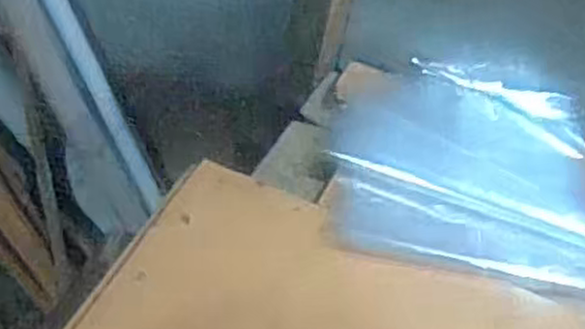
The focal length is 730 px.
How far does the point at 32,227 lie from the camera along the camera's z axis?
1341 mm

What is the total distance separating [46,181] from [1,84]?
0.623 ft

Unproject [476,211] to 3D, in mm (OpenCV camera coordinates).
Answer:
(166, 42, 652)

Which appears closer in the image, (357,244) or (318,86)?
(357,244)

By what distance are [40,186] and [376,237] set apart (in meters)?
0.85

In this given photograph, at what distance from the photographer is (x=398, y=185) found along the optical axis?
0.67m

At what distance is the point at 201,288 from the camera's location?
24.28 inches

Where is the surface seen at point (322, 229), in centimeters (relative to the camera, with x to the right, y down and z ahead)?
(2.7, 5.7, 64.6)

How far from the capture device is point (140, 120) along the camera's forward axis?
3.501 feet

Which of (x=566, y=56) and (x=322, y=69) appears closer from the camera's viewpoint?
(x=566, y=56)

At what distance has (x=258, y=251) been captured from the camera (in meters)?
0.64

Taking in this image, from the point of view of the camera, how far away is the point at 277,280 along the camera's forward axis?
62.0cm

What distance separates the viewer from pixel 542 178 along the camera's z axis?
678 millimetres

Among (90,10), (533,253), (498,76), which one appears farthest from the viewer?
(90,10)

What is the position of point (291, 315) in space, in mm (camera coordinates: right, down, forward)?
(0, 122, 597)

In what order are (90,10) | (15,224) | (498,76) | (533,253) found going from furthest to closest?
1. (15,224)
2. (90,10)
3. (498,76)
4. (533,253)

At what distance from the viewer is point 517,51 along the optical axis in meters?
0.71

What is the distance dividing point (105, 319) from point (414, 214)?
27.3cm

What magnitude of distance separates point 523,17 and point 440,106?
11.7 cm

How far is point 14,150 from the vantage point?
4.193 feet

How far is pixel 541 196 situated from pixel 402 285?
167 mm

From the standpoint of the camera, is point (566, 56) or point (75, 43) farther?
point (75, 43)

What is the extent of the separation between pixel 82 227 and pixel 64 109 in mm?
313
